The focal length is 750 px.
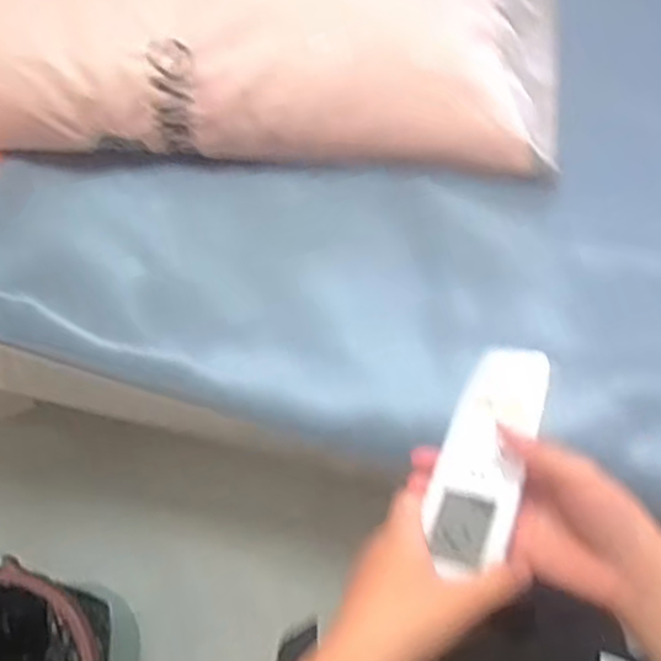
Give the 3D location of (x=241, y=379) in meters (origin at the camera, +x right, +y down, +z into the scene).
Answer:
(-0.097, 0.053, 0.837)

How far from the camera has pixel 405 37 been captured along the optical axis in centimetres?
84.7

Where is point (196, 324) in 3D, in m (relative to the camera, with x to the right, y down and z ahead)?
(-0.150, -0.008, 0.849)

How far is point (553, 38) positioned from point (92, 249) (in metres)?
0.63

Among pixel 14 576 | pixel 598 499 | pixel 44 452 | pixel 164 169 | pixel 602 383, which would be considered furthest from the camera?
pixel 44 452

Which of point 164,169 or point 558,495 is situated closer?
point 558,495

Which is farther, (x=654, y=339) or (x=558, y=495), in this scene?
(x=654, y=339)

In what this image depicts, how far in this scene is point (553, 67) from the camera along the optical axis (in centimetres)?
92.4

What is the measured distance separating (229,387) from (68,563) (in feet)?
2.16

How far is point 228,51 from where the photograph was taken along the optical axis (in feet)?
2.70

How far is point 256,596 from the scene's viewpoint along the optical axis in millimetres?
1189

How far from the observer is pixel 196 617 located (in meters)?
1.22

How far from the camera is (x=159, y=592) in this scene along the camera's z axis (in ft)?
4.11

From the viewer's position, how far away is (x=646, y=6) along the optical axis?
96.1 cm

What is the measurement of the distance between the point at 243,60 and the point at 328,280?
0.864 feet

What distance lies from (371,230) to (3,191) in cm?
43.2

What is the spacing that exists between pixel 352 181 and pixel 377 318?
155 millimetres

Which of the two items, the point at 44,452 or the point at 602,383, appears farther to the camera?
the point at 44,452

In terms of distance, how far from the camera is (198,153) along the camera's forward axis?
857 mm

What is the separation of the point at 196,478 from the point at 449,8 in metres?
0.82

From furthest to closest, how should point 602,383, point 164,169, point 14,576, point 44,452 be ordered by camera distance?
1. point 44,452
2. point 14,576
3. point 164,169
4. point 602,383

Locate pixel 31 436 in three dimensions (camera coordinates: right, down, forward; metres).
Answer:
(-0.516, 0.181, 1.331)

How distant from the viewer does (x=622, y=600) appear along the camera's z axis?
1.318 ft
